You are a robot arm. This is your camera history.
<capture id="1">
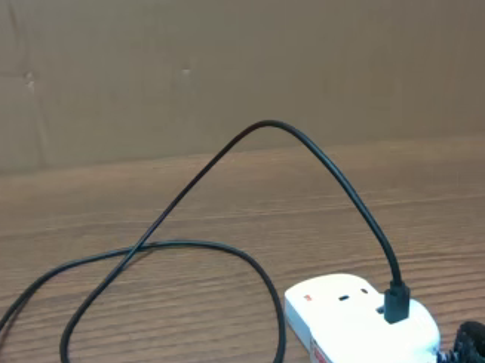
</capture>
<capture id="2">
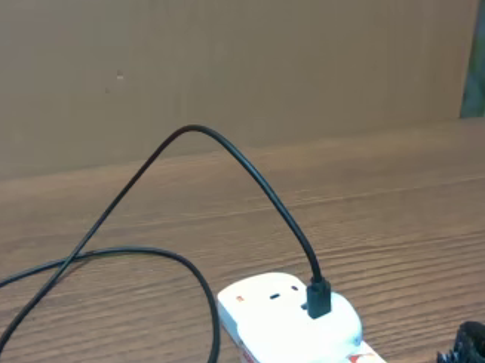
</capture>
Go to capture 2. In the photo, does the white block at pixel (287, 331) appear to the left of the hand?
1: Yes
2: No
2
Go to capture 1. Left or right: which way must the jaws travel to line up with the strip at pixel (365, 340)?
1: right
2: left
1
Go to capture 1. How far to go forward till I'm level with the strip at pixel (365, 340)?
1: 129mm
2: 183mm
1
